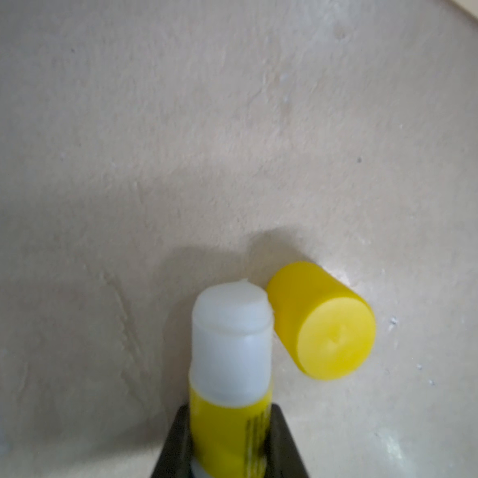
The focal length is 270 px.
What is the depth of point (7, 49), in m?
0.068
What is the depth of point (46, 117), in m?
0.072
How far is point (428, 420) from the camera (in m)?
0.120
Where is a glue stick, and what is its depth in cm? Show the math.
Pixel: (226, 441)
Endpoints: (189, 382), (271, 385)
Size in pixels = √((271 − 189)² + (385 − 382)²) = 82 px
Physical size ≈ 2.2 cm
Depth = focal length × physical size / size in pixels = 270 × 2.2 / 82 = 7.2 cm
